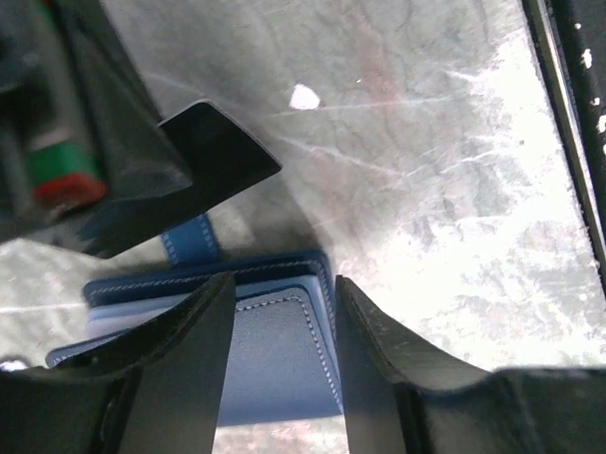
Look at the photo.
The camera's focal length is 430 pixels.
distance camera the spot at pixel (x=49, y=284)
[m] 0.187 m
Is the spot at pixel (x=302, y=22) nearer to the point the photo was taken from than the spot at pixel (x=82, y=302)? Yes
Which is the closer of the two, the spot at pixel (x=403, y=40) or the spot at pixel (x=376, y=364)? The spot at pixel (x=376, y=364)
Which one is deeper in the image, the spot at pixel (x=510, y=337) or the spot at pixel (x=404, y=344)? The spot at pixel (x=510, y=337)
